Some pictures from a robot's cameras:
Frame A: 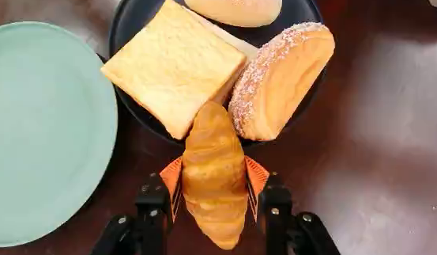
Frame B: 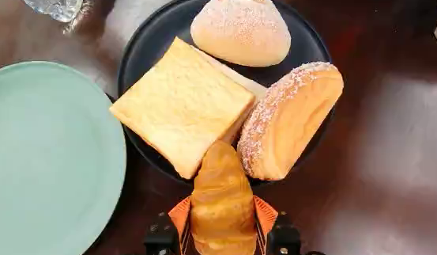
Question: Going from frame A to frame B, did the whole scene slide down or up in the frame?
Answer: down

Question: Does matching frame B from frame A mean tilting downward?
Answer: no

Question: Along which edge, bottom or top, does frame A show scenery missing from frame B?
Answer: bottom

